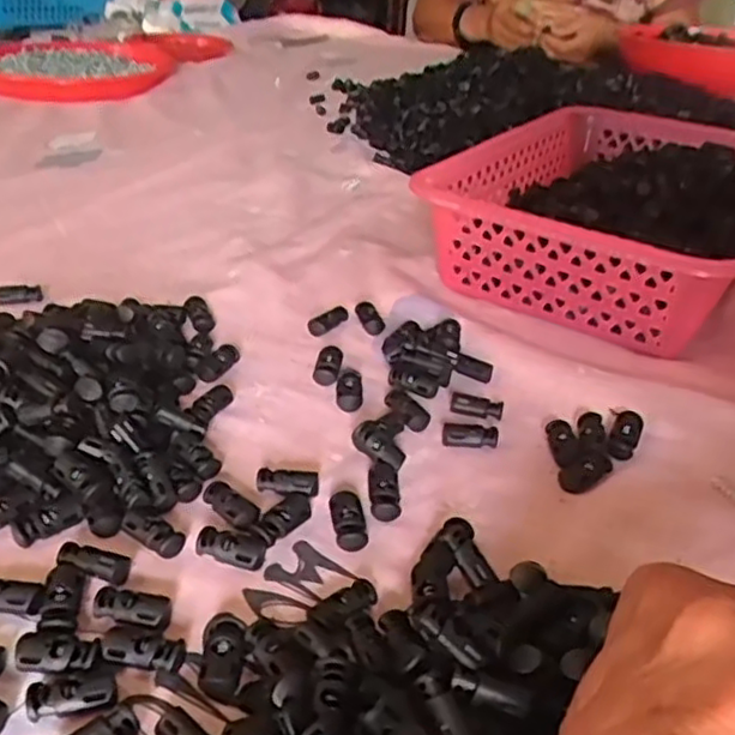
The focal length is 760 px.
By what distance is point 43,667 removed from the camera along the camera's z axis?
0.26m

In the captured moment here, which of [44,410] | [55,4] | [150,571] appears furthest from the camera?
[55,4]

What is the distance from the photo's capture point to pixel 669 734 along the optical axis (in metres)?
0.16

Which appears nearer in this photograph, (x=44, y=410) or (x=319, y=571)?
(x=319, y=571)

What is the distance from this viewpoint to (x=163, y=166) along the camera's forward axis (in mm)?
681

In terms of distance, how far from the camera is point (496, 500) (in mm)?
350

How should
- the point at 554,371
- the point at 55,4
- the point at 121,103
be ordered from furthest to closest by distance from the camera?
the point at 55,4
the point at 121,103
the point at 554,371

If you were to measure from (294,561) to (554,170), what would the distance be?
456 mm

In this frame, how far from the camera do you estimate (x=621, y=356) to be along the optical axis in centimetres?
45.8

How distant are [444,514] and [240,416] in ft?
0.40

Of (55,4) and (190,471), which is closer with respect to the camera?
(190,471)

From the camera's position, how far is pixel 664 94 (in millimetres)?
865

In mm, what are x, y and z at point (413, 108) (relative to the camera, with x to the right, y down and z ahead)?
(48, -271, 801)

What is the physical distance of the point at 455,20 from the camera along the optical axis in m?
1.28

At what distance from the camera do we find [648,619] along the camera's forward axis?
7.61 inches

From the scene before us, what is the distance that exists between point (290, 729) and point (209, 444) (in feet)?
0.56

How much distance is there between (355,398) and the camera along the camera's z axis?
401 mm

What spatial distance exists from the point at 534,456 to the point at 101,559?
20.7 centimetres

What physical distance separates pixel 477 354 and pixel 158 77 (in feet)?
2.17

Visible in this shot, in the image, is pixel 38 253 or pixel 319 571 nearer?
pixel 319 571

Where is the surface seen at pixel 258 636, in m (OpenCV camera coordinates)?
(-0.039, 0.096, 0.272)

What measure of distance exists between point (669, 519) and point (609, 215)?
0.25 metres

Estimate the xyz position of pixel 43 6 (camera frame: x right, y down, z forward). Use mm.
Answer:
(-515, -573, 1210)
